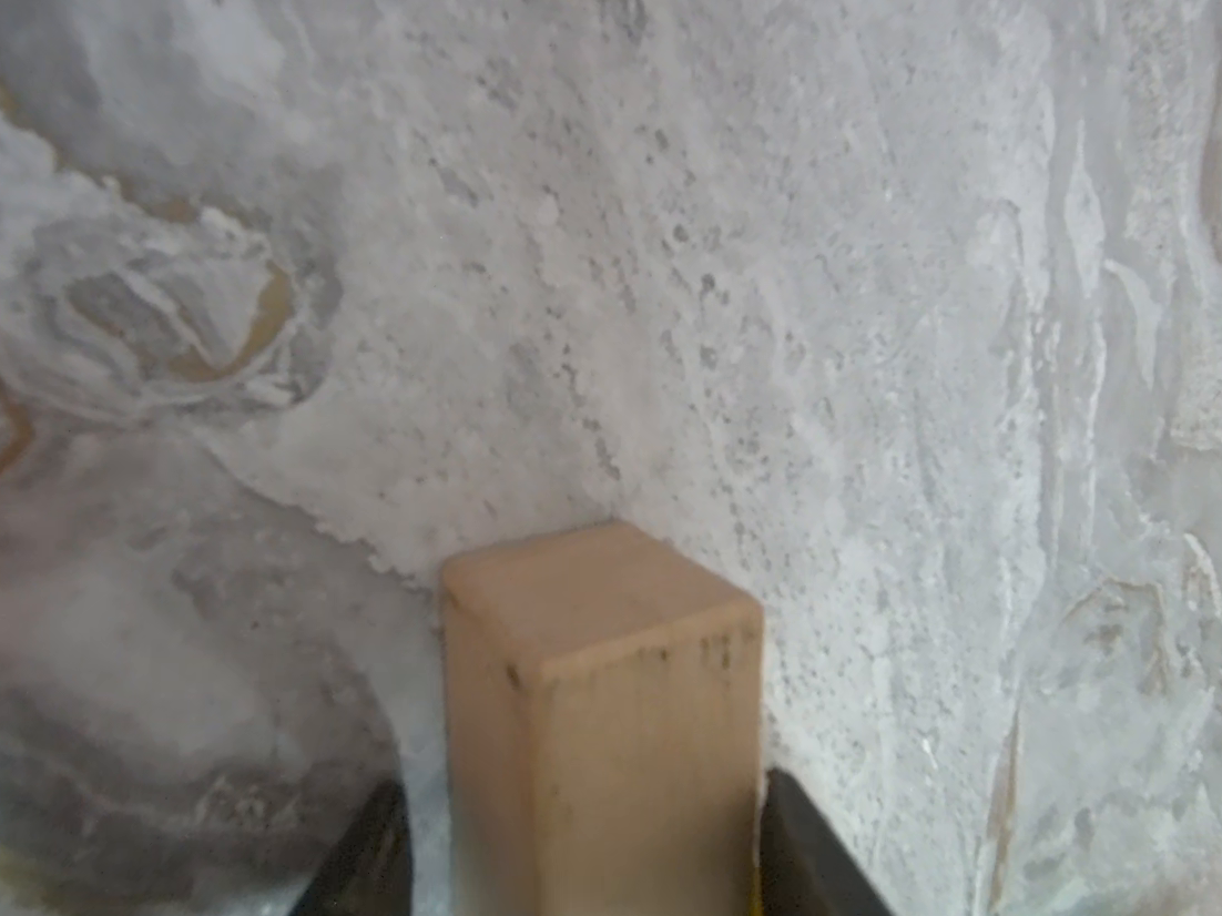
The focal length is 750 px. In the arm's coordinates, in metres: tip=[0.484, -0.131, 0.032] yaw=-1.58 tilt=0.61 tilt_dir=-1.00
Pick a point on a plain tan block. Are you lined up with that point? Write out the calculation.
Plain tan block: at (600, 644)
Where the gripper would land, going straight down: (585, 806)
Offset right in the picture: about -0.007 m (measured in the arm's xy plane; from this camera angle, the point appears right of the landing spot)
Offset up in the picture: about 0.029 m
Picture right, in the arm's axes = (cos(yaw), sin(yaw)) = (cos(-1.58), sin(-1.58)) = (-0.009, -1.000)
Picture up, in the arm's axes = (-sin(yaw), cos(yaw)) = (1.000, -0.009)
Move = offset right * picture right + offset up * picture up = -0.007 * (-0.009, -1.000) + 0.029 * (1.000, -0.009) = (0.029, 0.007) m
New position = tip + move = (0.484, -0.131) + (0.029, 0.007) = (0.513, -0.124) m
Distance to move = sqrt(0.029^2 + 0.007^2) = 0.030 m
Lined up (within 0.02 m)? 0.030 >= 0.02, so no
